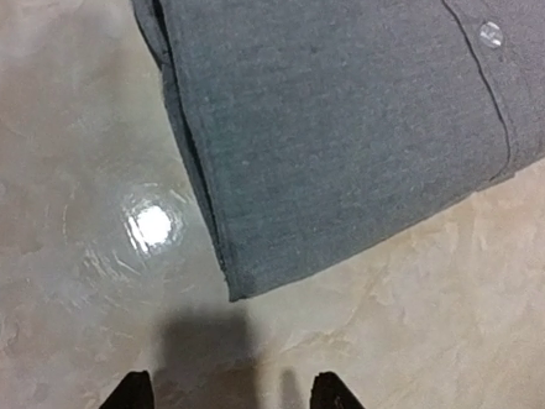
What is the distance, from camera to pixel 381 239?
0.152m

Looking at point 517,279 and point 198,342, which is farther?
point 517,279

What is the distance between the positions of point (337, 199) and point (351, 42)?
58mm

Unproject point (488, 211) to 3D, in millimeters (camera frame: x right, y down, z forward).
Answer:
(101, 5, 180)

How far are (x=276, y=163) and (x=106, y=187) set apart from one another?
0.206ft

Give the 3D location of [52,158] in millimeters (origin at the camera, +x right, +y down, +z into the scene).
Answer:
(-83, -17, 143)

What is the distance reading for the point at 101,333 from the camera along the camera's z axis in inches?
5.33

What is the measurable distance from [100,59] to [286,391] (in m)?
0.149

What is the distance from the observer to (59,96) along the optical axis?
14.8 centimetres

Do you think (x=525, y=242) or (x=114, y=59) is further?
(x=525, y=242)

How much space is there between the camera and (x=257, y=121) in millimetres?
136

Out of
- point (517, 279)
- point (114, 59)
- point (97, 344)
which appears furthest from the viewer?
point (517, 279)

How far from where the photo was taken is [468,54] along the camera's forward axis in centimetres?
15.5

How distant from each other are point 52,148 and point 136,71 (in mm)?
46

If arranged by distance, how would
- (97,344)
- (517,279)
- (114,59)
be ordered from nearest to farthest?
(97,344), (114,59), (517,279)

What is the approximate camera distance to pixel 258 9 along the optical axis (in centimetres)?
13.9

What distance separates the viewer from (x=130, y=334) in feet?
0.451

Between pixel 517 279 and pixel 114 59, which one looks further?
pixel 517 279

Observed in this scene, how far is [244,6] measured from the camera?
13.9 centimetres

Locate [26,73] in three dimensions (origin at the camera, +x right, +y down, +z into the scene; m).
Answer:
(-0.101, -0.053, 0.147)

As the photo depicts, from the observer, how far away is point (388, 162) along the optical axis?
0.470ft

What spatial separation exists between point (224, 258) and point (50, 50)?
0.113 metres

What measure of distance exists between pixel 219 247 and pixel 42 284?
6.6cm
